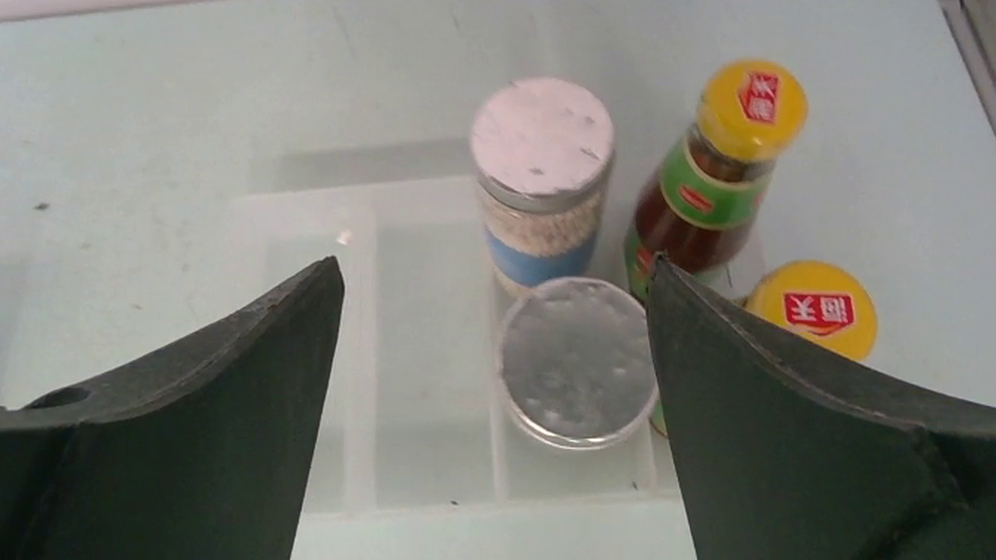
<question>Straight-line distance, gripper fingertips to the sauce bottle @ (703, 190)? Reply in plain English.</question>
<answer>The straight-line distance between the gripper tips and the sauce bottle @ (703, 190) is 4.7 inches.</answer>
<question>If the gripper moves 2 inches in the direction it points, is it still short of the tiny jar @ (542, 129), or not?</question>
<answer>Yes.</answer>
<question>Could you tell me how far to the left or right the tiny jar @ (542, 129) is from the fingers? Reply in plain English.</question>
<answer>Compared with the fingertips, the tiny jar @ (542, 129) sits off to the side by 0.8 inches to the right.</answer>
